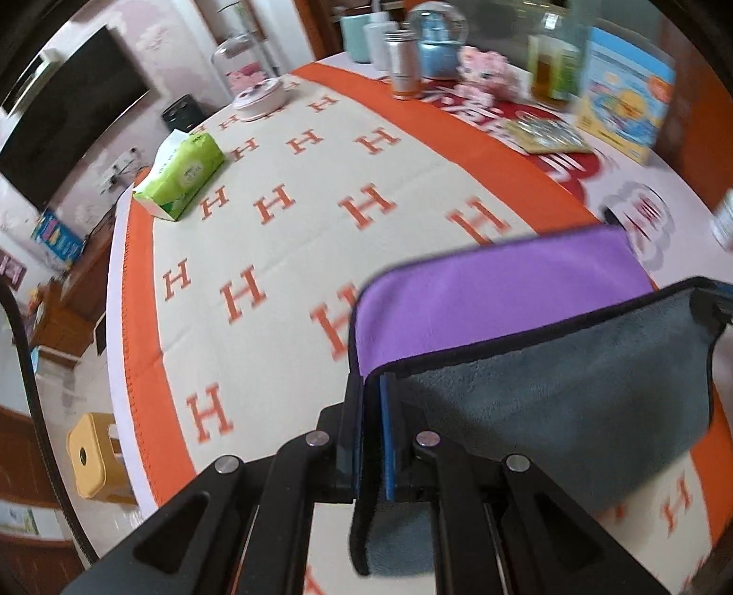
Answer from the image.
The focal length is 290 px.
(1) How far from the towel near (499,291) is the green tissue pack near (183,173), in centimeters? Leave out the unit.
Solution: 42.0
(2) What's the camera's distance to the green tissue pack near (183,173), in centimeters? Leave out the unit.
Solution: 32.8
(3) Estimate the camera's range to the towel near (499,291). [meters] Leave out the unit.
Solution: 0.206
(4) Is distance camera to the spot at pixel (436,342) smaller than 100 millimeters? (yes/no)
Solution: no
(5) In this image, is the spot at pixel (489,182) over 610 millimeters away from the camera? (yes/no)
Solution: no
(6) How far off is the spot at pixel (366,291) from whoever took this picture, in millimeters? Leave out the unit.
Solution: 228
